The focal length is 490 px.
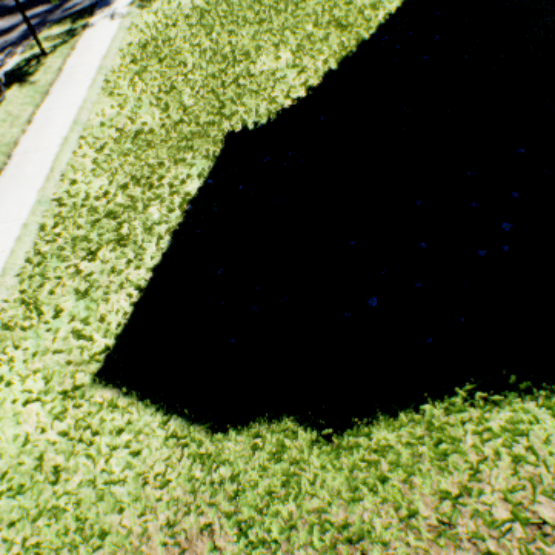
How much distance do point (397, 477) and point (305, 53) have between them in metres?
8.20

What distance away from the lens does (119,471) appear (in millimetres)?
4943

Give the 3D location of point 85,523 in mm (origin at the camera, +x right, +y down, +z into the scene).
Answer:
(-1854, 2333, 4681)

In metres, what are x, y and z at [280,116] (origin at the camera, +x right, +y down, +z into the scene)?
(0.02, -2.76, 8.24)

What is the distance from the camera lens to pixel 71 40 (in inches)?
545

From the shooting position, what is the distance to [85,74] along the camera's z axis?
11905 millimetres

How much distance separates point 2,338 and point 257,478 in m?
4.19

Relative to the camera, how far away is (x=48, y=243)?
770 centimetres

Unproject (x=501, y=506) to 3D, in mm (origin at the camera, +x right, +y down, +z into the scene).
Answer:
(1569, 1612, 3742)

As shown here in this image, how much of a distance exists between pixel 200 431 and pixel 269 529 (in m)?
1.25

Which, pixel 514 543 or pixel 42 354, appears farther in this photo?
pixel 42 354

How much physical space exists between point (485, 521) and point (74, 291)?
221 inches

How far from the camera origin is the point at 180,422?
5.08 meters

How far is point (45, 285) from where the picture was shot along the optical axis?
7.06 metres

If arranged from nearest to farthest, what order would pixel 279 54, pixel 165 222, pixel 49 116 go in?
pixel 165 222 < pixel 279 54 < pixel 49 116

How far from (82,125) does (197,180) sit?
13.3 ft

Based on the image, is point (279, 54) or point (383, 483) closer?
point (383, 483)

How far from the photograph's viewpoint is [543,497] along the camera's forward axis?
12.2ft

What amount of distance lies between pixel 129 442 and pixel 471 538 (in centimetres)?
323

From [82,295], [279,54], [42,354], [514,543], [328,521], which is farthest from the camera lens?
[279,54]

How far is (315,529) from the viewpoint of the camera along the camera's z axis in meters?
3.92

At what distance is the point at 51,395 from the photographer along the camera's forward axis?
5.74 meters
